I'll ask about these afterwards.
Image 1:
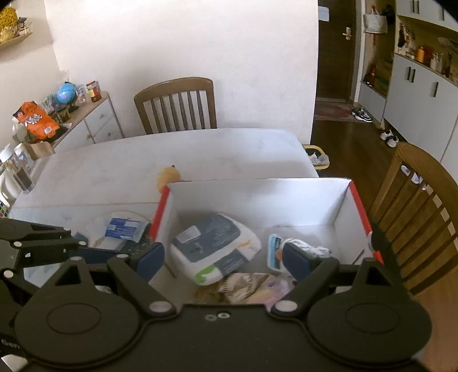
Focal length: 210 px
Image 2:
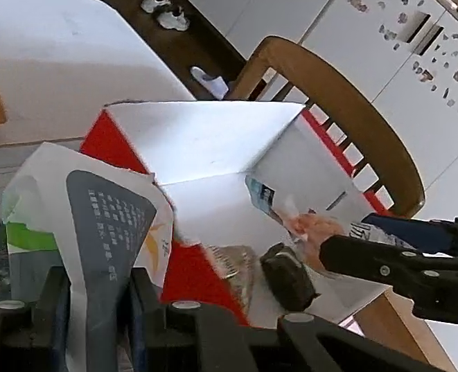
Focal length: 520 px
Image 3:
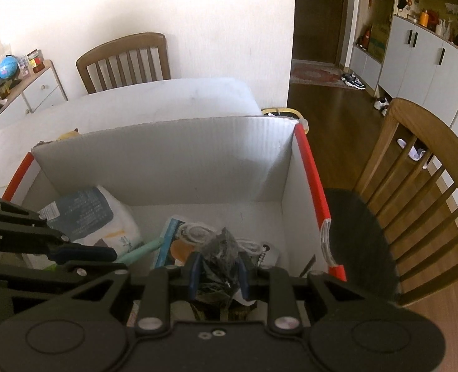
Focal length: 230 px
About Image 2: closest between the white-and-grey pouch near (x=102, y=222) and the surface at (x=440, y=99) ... The white-and-grey pouch near (x=102, y=222)
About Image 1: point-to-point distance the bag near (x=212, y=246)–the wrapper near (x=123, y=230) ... 0.200 m
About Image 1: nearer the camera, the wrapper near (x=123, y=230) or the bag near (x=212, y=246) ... The bag
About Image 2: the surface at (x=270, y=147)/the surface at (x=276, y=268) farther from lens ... The surface at (x=270, y=147)
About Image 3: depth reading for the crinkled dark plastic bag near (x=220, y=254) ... 0.132 m
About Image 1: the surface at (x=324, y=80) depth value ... 2.330 m
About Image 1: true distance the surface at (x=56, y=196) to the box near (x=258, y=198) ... 0.597 m
